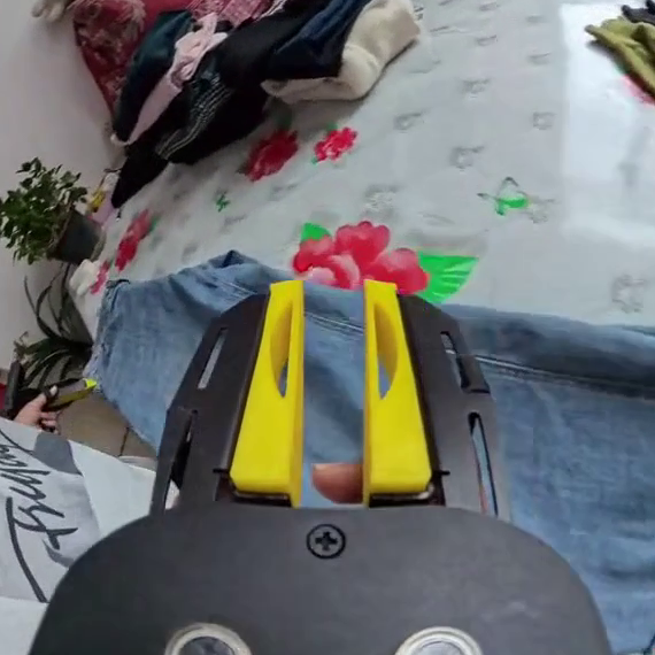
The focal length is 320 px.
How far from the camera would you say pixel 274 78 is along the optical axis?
459 millimetres

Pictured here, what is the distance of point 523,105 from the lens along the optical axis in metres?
0.301

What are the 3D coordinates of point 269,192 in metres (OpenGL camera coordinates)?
(-0.099, 0.228, -0.513)

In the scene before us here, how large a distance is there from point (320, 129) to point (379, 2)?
271mm

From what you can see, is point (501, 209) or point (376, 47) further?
point (376, 47)

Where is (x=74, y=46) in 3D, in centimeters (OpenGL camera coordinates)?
(-113.0, 121.0, -79.3)

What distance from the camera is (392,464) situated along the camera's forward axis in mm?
65

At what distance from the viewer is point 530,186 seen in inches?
11.02

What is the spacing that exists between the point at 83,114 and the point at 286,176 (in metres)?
1.338

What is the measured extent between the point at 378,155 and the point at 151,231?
0.642 m

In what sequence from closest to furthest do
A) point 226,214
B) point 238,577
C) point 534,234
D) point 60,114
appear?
point 238,577, point 534,234, point 226,214, point 60,114

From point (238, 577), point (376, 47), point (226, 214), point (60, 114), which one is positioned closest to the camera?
point (238, 577)

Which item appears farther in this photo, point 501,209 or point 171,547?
point 501,209

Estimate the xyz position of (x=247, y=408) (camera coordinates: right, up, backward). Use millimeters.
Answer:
(-19, -20, -76)

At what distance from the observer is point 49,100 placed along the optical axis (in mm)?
852

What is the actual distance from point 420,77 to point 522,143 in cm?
23.1

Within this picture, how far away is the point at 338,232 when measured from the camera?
40.1cm

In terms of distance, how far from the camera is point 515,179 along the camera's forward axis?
0.291 metres

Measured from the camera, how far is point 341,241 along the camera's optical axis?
393mm

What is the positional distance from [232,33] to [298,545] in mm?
766

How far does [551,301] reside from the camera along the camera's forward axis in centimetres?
24.8

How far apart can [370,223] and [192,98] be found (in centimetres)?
47.7

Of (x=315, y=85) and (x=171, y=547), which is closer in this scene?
(x=171, y=547)
